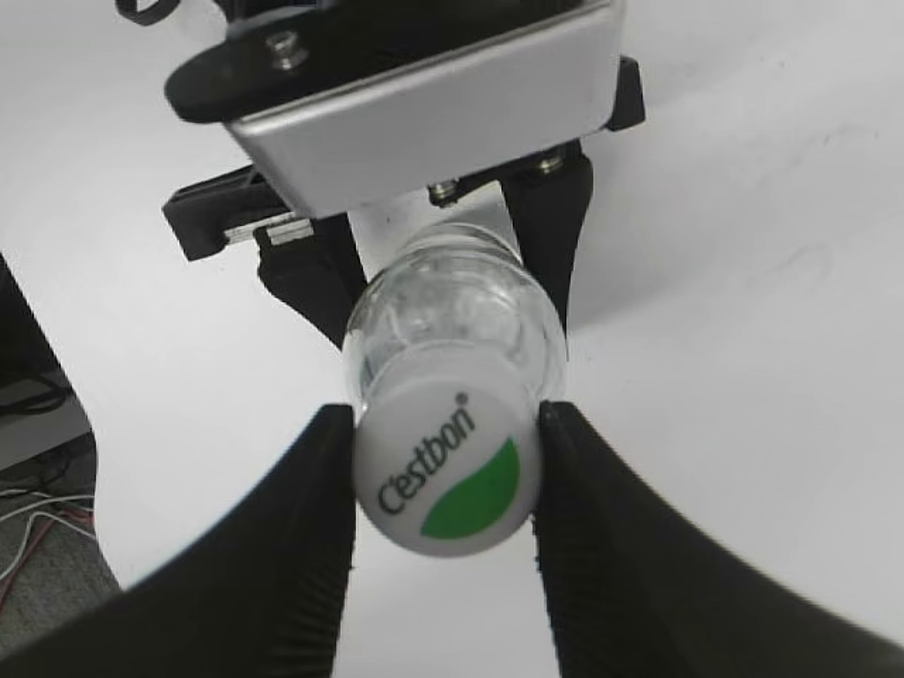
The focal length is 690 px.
Can you estimate how wide the white cap at (447, 438) actually is? Roughly is fine. Reply in plain English.

For the white cap at (447, 438), the width is 29 millimeters.

Could you estimate how far the bottle at (454, 349) is from the camera? Roughly is fine. Reply in plain English.

The camera sees the bottle at (454, 349) at a depth of 113 millimeters.

Compute the norm of the vector from the white cap at (447, 438) to the bottle at (454, 349). Roughly is fine. Reply in plain English.

From the white cap at (447, 438) to the bottle at (454, 349) it is 15 millimeters.

